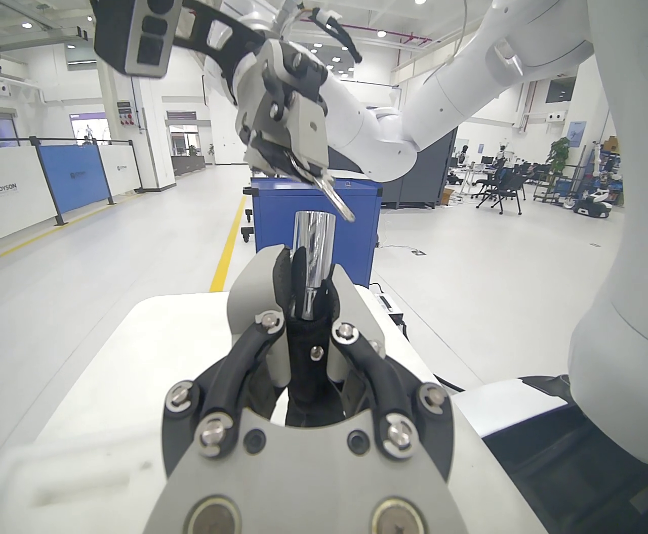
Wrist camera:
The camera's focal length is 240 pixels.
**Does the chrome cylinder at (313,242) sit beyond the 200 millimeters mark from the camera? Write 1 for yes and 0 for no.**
0

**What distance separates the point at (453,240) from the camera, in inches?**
117.8 inches

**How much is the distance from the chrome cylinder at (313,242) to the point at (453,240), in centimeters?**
341.5 centimeters

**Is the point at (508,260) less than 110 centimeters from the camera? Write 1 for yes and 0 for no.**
0

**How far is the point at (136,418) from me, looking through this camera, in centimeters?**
32.7 centimeters

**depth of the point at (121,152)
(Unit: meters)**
4.591 meters

